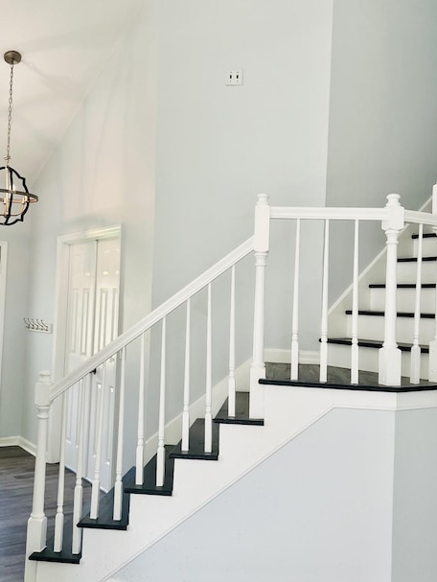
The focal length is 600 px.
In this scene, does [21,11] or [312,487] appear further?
[21,11]

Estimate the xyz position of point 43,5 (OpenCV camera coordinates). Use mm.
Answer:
(-1152, -1880, 3937)

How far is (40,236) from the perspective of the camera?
582 cm

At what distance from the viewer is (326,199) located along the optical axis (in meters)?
3.66

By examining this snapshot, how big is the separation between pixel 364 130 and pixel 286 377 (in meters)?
1.85

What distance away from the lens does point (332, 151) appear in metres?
3.70

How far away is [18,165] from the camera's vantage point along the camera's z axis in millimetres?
5654

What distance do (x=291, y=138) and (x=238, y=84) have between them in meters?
0.50

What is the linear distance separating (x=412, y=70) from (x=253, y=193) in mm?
1505

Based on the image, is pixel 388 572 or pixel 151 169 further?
pixel 151 169

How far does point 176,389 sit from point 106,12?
2.63 meters

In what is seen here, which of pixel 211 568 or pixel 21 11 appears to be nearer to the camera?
pixel 211 568

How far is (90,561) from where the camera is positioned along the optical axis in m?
2.90

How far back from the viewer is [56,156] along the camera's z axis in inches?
217

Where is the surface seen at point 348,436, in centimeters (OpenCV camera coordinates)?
(58, 66, 274)

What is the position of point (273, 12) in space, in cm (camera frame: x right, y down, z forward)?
(34, -174, 378)

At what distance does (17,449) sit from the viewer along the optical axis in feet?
19.0

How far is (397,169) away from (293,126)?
0.87 meters

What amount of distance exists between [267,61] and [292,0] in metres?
0.39

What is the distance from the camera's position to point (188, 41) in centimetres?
390

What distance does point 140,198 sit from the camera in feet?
13.2
